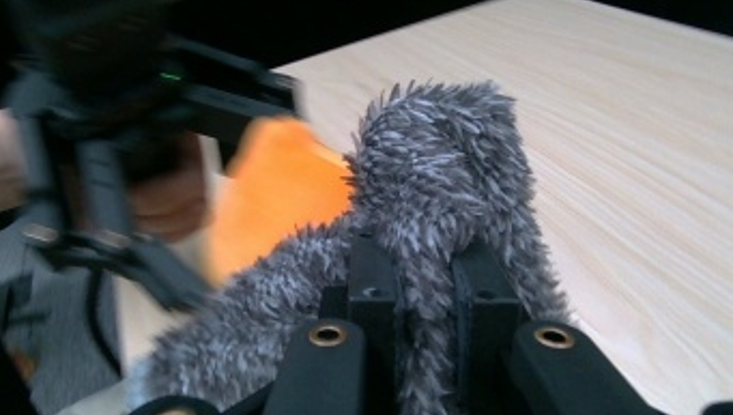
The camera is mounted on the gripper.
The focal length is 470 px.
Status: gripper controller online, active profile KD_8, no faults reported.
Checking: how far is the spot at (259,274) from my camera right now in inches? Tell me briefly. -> 3.6 in or so.
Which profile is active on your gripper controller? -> The active profile is KD_8.
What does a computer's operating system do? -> It manages the computer's hardware and lets other programs run on it.
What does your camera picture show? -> A black gripper is holding shaggy grey furry material over a light wooden table, with a blurry orange item and another black device to the left.
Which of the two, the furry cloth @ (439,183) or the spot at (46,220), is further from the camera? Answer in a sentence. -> The spot at (46,220) is farther.
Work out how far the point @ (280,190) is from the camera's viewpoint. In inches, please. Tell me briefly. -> 5.2 in, roughly.
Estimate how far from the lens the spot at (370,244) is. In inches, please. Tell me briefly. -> About 3.5 in from the camera.
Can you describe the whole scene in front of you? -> My black gripper has hold of a piece of shaggy grey furry material above a pale wood-grain table. To the left, a blurred black mechanical device with a hand near it is next to something bright orange. The background beyond the table is mostly dark.
